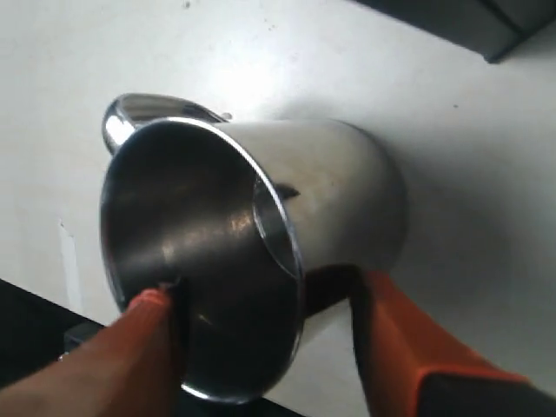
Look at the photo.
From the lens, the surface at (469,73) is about 0.15 meters away.
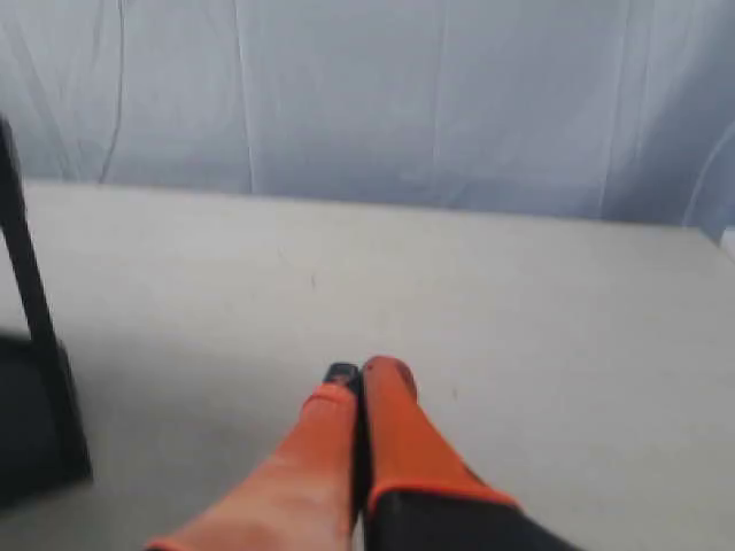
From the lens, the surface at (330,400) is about 0.10 meters away.
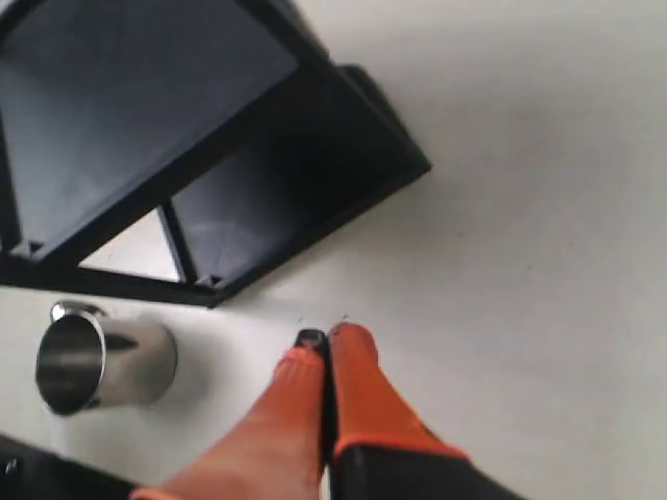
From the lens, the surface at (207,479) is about 0.06 meters away.
